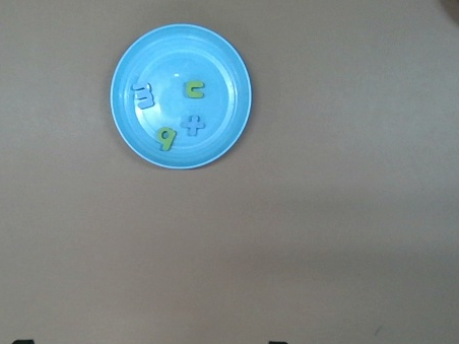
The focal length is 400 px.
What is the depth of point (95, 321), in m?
0.645
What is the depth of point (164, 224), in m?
0.613
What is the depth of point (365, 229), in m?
0.601
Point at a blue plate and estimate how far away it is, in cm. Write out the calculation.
Pixel: (180, 98)
Endpoints: (181, 24), (181, 167)
Span in pixels = 167 - 24 = 143 px
Real span ≈ 19.8 cm
Distance from the camera = focal length × real span / span in pixels = 400 × 19.8 / 143 = 55.4 cm
